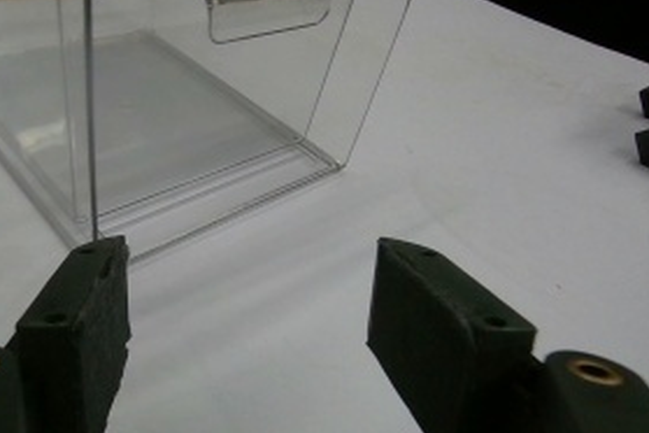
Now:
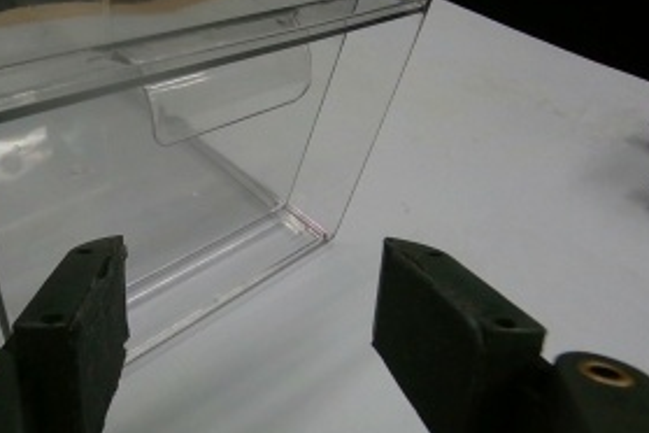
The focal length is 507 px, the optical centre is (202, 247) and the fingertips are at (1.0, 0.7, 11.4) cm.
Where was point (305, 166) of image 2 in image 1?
[318, 112]
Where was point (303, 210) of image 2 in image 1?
[317, 144]
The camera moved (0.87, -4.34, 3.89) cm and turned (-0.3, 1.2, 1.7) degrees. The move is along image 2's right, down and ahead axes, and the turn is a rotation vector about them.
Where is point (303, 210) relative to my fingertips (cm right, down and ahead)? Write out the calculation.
In image 1: (317, 144)
Lens distortion: small
Corrected for the turn = (317, 144) rotated by (0.3, -1.2, -1.7) degrees = (303, 138)
Shift in y = 138 - 210 = -72 px
Pixels from centre = 138 - 247 = -109 px
Depth = (focal length * move down - pixels from centre * move ahead) / shift = (507 * (-4.34) - (-109) * 3.89) / (-72) = (-2200.38 - (-424.01)) / (-72) = -1776.37 / (-72) = 24.7 cm
Right of the camera = (x - centre x) * depth / focal length = (303 - 202) * 24.7 / 507 = 4.9 cm
Down from the camera = (y - centre y) * depth / focal length = (210 - 247) * 24.7 / 507 = -1.8 cm
From the fingertips = (right, down, depth) - fingertips = (4.9, -1.8, 24.7) - (1.0, 0.7, 11.4) = (3.9, -2.5, 13.3) cm
If I closed now, would that point be between the fingertips? no
